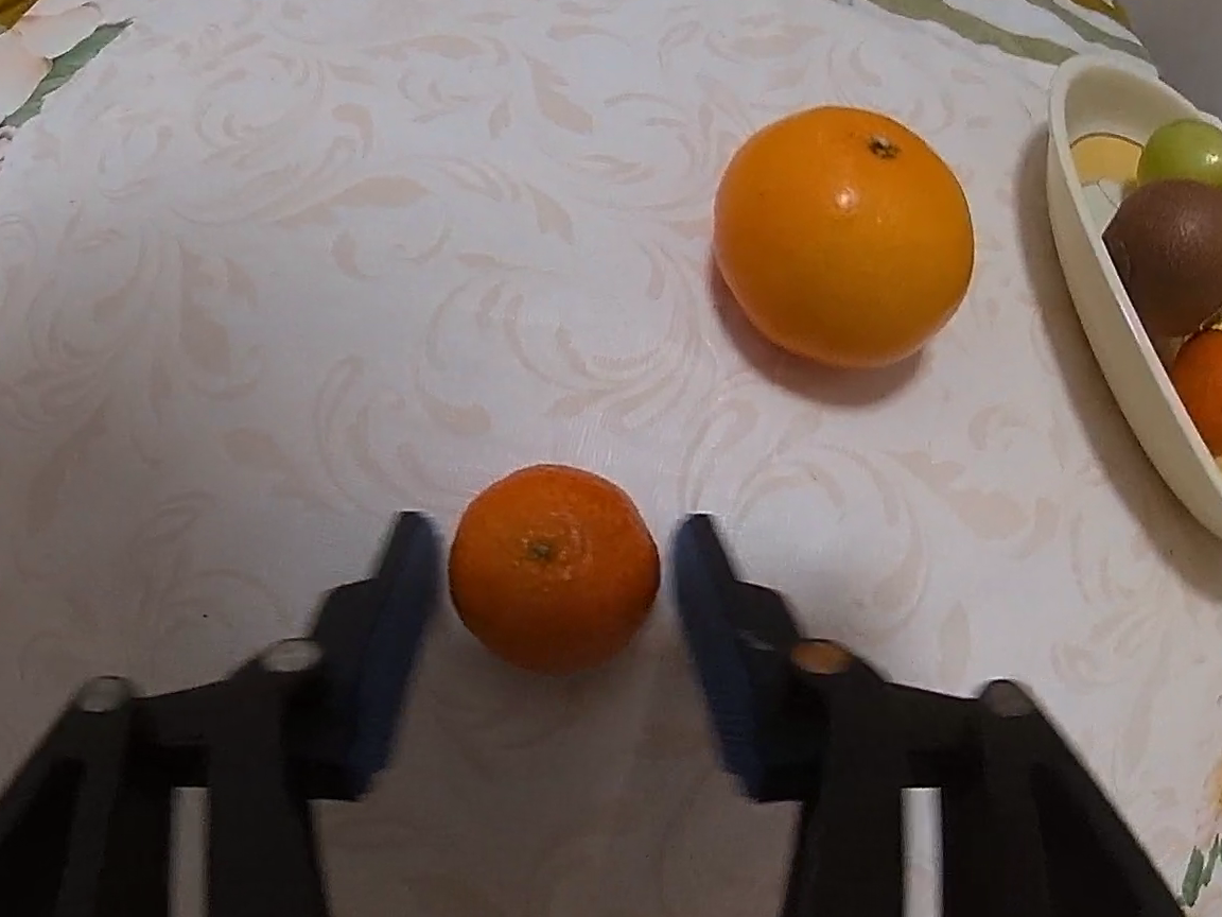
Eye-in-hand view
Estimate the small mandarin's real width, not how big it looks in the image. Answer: To grasp the small mandarin, the gripper must open about 0.034 m.
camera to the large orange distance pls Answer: The range from the camera to the large orange is 0.108 m.
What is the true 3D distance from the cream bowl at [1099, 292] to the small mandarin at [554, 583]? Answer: A string stretched from the cream bowl to the small mandarin would measure 0.151 m.
